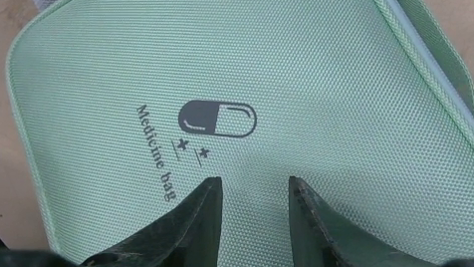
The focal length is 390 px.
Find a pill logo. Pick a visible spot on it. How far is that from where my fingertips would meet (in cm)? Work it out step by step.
Where the fingertips would meet: pixel (253, 186), depth ≈ 14.9 cm
Pill logo: pixel (210, 118), depth ≈ 18.1 cm
Forward = object depth − fingertip depth = 18.1 − 14.9 = 3.2 cm
Right of the fingertips ≈ -2.0 cm
Down from the fingertips ≈ -2.7 cm
Total distance = √(forward² + right² + down²) = √(3.2² + (-2.0)² + (-2.7)²) = 4.6 cm
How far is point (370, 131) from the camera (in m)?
0.15
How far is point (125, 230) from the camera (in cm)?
18.5
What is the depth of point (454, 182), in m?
0.14
